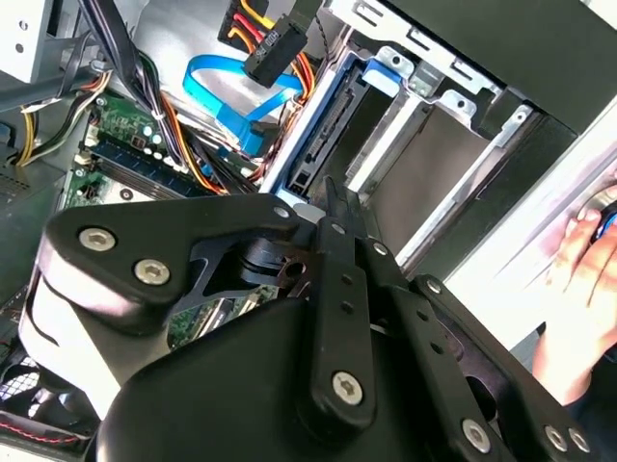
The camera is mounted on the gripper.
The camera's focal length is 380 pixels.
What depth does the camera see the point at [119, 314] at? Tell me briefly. Approximately 6.8 cm.
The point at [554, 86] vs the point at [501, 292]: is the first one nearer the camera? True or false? True
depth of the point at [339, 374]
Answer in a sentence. It's 6.7 cm away.
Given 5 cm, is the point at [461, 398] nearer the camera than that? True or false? False
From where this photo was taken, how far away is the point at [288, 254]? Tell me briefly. Around 11.5 cm.
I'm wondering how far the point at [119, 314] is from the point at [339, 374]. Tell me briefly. 4.1 cm or so.
